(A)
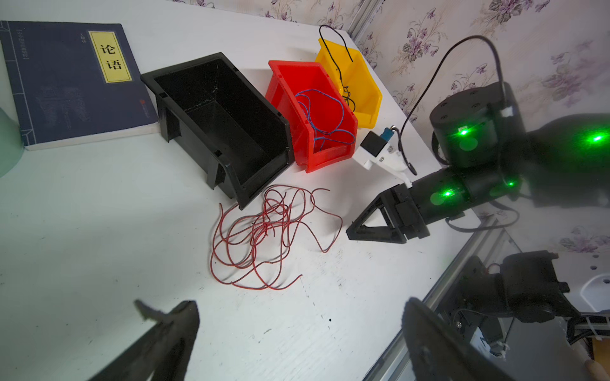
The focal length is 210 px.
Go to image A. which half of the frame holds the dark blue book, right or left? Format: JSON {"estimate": "left"}
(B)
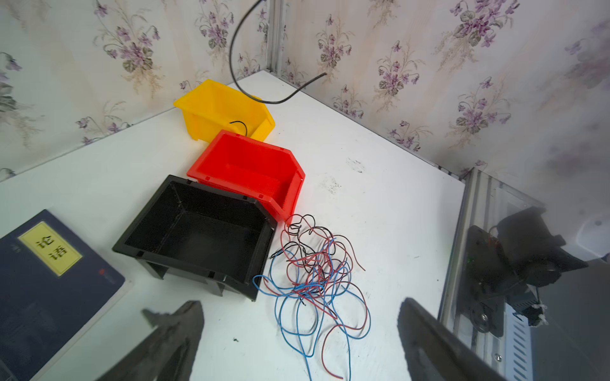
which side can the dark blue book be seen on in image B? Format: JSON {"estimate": "left"}
